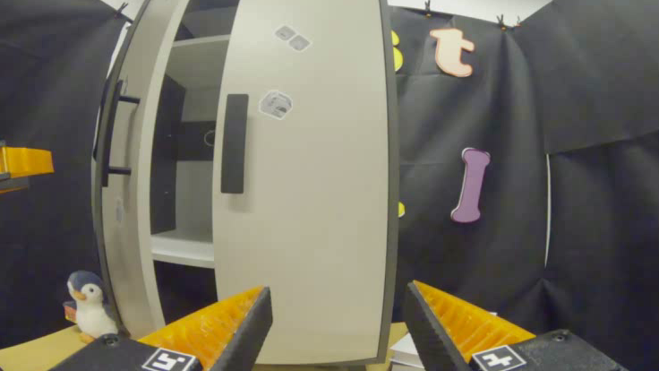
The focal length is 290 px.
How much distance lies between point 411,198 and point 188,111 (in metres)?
0.752

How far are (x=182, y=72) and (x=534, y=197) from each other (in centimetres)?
123.2

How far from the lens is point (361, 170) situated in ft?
1.322

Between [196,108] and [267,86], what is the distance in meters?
0.414

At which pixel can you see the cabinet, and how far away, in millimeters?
(284, 161), 384 millimeters

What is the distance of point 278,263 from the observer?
381 mm

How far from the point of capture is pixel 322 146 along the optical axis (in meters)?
0.393

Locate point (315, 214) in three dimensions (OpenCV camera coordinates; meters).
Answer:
(-0.019, 0.045, 0.392)

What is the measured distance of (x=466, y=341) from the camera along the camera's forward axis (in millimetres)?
83

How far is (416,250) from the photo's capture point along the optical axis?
933mm

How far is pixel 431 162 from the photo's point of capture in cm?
93.0

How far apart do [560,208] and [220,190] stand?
110.6 centimetres

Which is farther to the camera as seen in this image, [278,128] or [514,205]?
[514,205]

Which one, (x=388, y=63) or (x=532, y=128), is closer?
(x=388, y=63)

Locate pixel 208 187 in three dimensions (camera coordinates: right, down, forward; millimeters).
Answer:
(-314, 8, 698)

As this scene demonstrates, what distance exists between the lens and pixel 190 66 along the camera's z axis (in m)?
0.547

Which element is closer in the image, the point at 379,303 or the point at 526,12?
the point at 379,303

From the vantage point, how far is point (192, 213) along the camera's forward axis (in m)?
0.698
